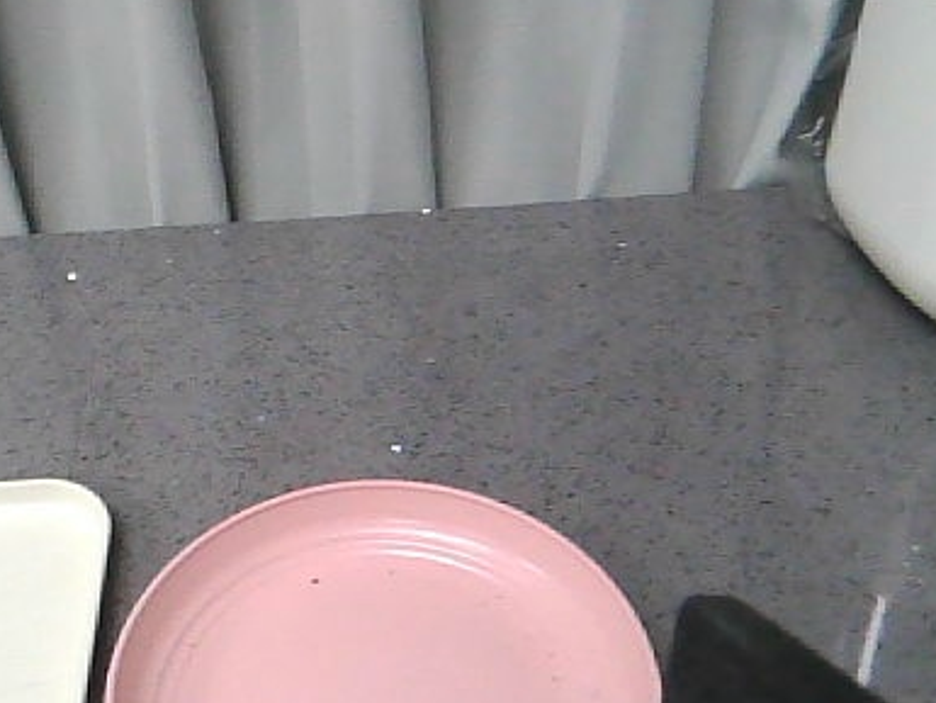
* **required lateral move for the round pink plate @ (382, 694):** right
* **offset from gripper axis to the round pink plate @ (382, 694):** right: 4 cm / down: 21 cm
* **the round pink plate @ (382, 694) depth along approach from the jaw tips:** 29 cm
